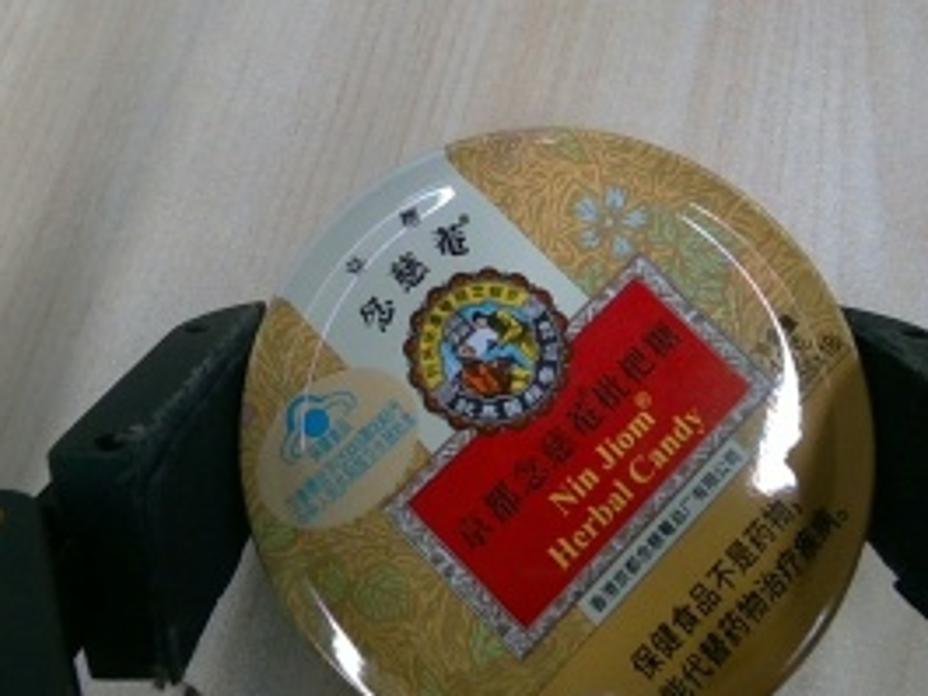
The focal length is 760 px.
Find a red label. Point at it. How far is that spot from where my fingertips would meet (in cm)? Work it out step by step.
Where the fingertips would meet: at (541, 355), depth ~ 11.4 cm
Red label: at (534, 498), depth ~ 8.2 cm
Ahead = object depth - fingertip depth = 8.2 - 11.4 = -3.2 cm
Right of the fingertips ~ -0.3 cm
Down from the fingertips ~ 1.4 cm
Total distance = sqrt(ahead**2 + right**2 + down**2) = sqrt((-3.2)**2 + (-0.3)**2 + 1.4**2) = 3.5 cm
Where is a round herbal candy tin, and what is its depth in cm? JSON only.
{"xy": [562, 435], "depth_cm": 8.3}
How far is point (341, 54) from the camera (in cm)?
12.0
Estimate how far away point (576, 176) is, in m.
0.078
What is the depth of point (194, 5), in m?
0.121
